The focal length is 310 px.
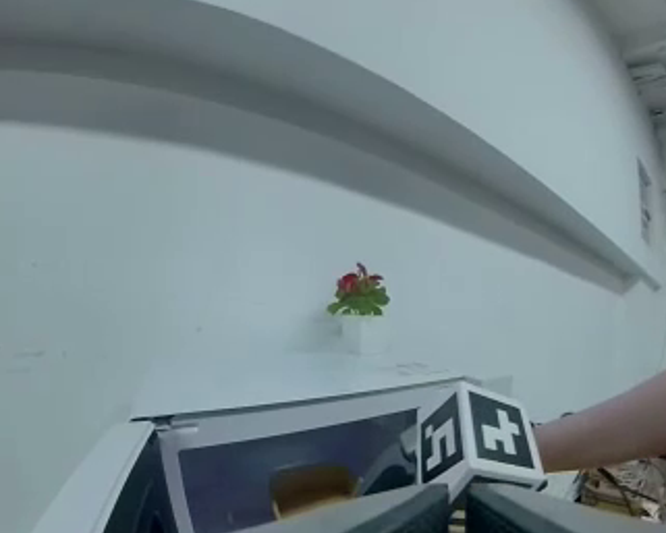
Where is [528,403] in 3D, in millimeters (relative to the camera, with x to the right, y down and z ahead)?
(673, 489, 890)

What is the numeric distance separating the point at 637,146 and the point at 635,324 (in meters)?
1.25

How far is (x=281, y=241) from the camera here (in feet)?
2.04

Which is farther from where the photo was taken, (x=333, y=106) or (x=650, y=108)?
(x=650, y=108)

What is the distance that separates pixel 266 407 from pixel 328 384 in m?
0.09

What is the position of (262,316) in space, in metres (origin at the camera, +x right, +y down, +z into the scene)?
(-0.130, 0.087, 0.591)

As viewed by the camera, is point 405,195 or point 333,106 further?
point 405,195

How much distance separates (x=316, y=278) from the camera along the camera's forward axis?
0.64 meters

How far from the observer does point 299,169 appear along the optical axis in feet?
2.14

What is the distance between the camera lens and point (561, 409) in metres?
0.99

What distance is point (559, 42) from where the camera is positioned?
3.119 feet

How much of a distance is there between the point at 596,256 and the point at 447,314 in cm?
113.4

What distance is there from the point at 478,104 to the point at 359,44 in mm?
315

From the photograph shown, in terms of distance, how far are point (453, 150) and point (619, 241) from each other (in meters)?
1.05

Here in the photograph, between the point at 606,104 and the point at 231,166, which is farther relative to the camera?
the point at 606,104

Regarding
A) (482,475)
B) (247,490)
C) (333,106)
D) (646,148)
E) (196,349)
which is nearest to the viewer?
(482,475)

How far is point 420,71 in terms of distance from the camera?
59.1 cm

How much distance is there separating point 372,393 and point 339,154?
1.750ft

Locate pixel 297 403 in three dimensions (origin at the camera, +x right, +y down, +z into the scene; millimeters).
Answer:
(-36, 118, 269)

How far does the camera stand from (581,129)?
944mm

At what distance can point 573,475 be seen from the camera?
3.346ft

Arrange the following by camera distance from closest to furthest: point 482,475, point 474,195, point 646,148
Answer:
point 482,475 → point 474,195 → point 646,148

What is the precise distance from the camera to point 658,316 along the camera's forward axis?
4.924 ft
